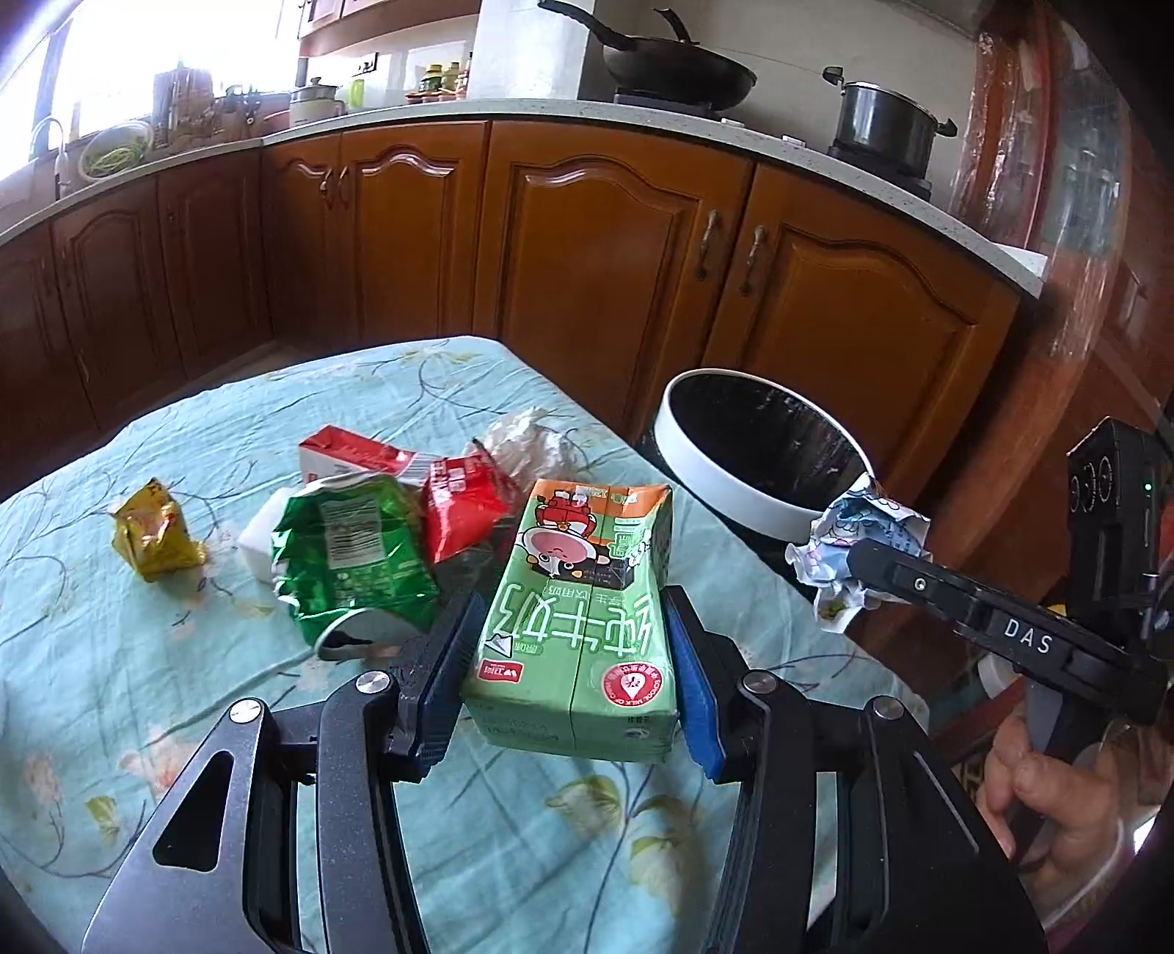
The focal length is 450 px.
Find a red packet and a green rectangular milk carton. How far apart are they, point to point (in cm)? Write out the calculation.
Red packet: at (463, 507), depth ≈ 19.7 cm
Green rectangular milk carton: at (580, 610), depth ≈ 10.7 cm
Offset across the image ≈ 5.3 cm
Depth offset = 19.7 - 10.7 = 9.0 cm
Straight-line distance = sqrt(offset across the image^2 + depth offset^2) = sqrt(5.3^2 + 9.0^2) = 10.4 cm
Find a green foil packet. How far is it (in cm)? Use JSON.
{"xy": [345, 551], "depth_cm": 18.8}
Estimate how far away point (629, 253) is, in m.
0.649
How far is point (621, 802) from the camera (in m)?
0.153
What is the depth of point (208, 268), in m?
0.927
